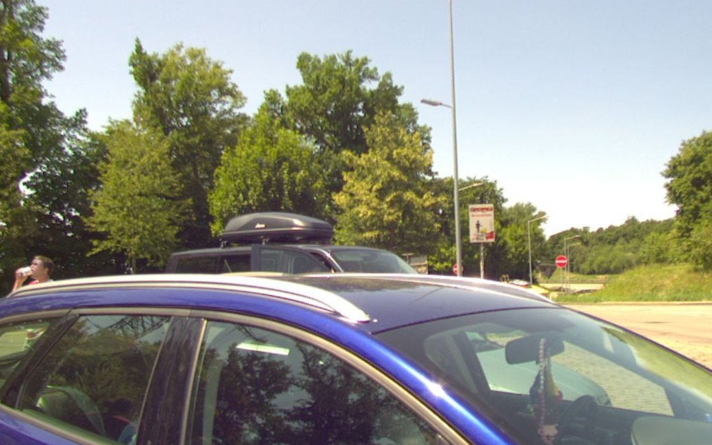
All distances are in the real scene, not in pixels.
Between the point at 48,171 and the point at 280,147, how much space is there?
518 inches

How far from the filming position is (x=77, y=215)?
37562 mm

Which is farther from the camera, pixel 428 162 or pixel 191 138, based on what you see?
pixel 191 138

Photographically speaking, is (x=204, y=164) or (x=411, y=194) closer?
(x=411, y=194)

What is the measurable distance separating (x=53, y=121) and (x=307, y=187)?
17.5m

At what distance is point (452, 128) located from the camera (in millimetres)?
27479

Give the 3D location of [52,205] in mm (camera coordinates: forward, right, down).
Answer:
(37946, -16332, -863)

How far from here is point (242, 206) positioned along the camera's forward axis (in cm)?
3421

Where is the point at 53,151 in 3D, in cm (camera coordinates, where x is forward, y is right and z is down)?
(4083, -1743, -396)

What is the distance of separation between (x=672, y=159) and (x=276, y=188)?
30190mm

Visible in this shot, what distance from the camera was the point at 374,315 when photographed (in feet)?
8.40

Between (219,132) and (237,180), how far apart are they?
20486mm

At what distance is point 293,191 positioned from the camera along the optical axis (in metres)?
35.2

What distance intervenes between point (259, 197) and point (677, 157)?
31.7 metres

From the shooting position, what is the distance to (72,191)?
37185 millimetres

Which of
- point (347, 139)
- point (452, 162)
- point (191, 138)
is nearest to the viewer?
point (452, 162)

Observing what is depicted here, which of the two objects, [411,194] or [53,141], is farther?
[53,141]

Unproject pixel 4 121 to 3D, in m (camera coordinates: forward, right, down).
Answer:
(31.93, -15.79, -4.39)

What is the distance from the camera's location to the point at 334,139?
72352mm

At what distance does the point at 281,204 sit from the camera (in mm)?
34978

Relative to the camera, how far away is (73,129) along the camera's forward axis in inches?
1698

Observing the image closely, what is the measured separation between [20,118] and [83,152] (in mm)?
4455

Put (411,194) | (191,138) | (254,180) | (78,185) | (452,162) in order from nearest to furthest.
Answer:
(411,194) → (452,162) → (254,180) → (78,185) → (191,138)
